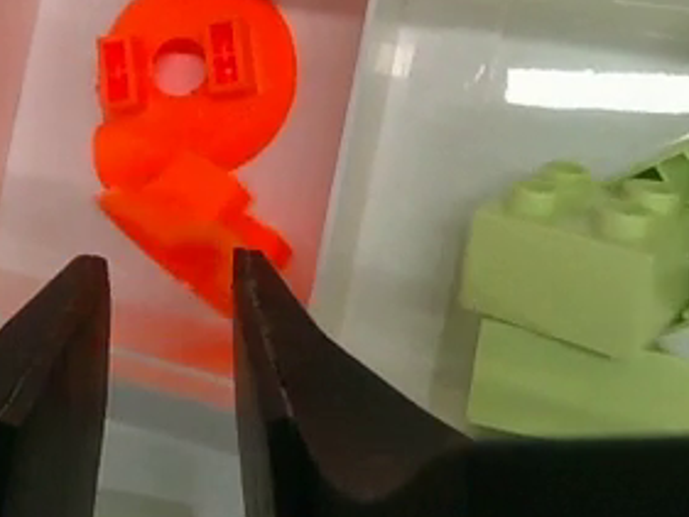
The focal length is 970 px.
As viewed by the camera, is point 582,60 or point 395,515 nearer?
point 395,515

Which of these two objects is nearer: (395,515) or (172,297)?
(395,515)

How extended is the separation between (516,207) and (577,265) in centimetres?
1.4

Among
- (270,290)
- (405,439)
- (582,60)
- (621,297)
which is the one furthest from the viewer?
(582,60)

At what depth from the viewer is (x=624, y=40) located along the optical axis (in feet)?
0.666

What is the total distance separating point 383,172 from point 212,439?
0.073m

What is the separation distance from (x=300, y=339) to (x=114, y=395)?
13.4 cm

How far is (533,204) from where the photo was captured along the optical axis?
17.4 centimetres

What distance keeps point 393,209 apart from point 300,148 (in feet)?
0.080

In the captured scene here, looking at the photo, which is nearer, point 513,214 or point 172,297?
point 513,214

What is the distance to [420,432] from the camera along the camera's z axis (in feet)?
0.271

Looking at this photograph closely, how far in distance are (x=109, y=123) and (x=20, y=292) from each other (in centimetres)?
4.5

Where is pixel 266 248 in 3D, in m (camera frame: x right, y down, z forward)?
(-0.016, -0.002, 0.199)

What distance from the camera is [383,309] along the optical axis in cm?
21.5

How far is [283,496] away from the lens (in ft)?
0.222

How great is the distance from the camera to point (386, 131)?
21.3 cm

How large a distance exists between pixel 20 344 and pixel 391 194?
0.400 ft

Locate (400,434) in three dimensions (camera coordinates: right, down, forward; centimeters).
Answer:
(0.4, 1.4, 8.1)

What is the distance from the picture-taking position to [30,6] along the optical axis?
0.217 m

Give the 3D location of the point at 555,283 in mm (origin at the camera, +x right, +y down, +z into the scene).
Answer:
(36, 4, 175)

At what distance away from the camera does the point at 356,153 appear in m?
0.186

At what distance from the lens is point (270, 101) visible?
20.7 centimetres

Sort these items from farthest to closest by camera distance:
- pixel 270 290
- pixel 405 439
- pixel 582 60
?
pixel 582 60 > pixel 270 290 > pixel 405 439
